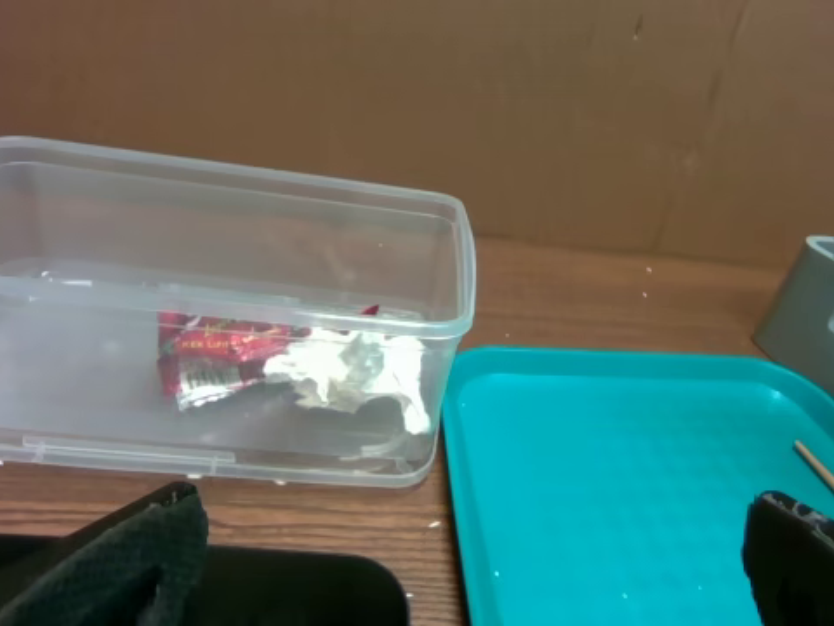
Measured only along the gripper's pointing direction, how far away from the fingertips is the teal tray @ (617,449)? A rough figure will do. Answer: Roughly 0.22 m.
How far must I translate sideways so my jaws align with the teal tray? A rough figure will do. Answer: 0.09 m right.
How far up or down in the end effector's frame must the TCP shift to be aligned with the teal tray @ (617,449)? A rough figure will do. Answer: 0.16 m down.
